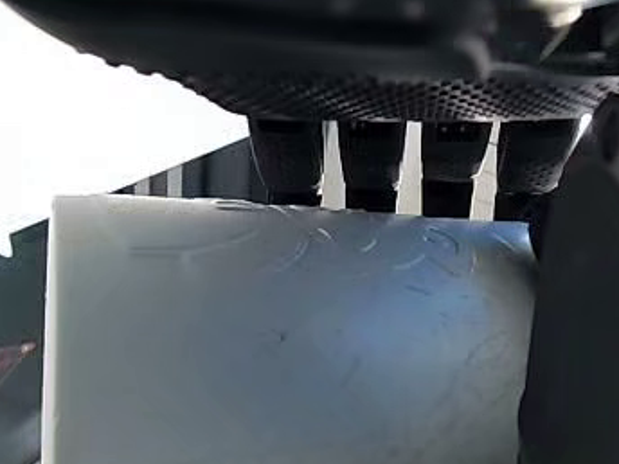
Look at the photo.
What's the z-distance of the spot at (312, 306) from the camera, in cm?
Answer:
~8.5 cm.
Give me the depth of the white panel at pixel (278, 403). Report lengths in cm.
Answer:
~8.0 cm.
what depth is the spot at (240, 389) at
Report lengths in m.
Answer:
~0.079 m.
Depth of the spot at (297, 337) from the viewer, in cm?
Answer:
~8.2 cm.
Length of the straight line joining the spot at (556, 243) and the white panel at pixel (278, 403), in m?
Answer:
~0.046 m.
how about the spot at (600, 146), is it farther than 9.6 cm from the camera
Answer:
No.
